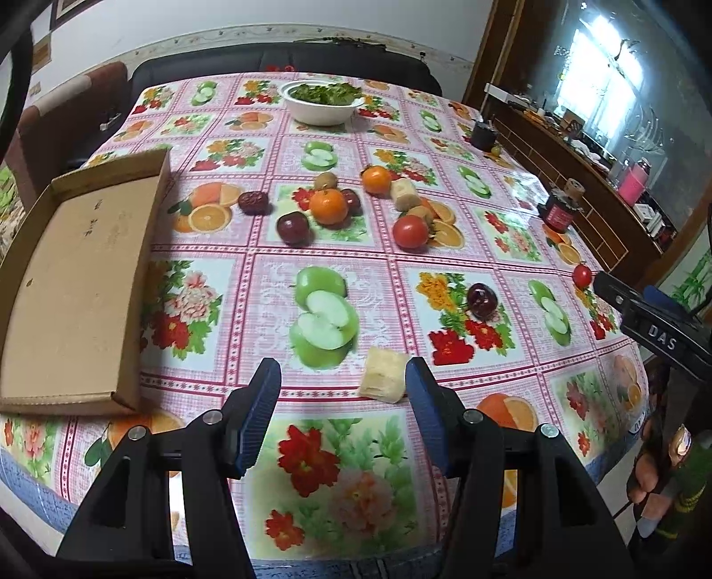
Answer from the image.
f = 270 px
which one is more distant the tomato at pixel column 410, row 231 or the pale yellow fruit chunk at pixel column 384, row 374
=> I'd go with the tomato.
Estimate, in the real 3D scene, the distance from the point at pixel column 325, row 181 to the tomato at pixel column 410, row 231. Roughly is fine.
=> I get 106 millimetres.
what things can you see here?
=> fruits, tomatoes, pale chunks, a box, a bowl of greens, a jar, a sofa, gripper fingers
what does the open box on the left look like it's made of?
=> brown cardboard
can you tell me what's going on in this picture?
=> a robot gripper is reaching over a table with a colorful patterned tablecloth, with various fruits, an open box and a bowl of greens on it.
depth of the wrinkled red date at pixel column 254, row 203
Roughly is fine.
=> It's roughly 240 millimetres from the lens.
